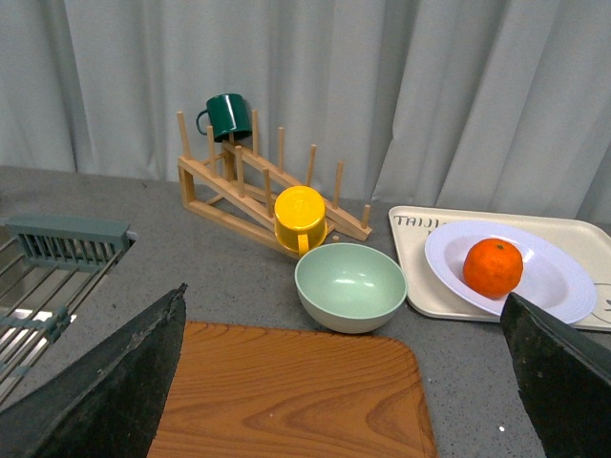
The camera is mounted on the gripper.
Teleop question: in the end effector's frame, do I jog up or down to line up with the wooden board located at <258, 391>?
Down
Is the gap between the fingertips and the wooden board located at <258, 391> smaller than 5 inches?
No
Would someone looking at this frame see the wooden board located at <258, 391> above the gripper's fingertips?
No
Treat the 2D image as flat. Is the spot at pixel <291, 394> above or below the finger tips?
Below
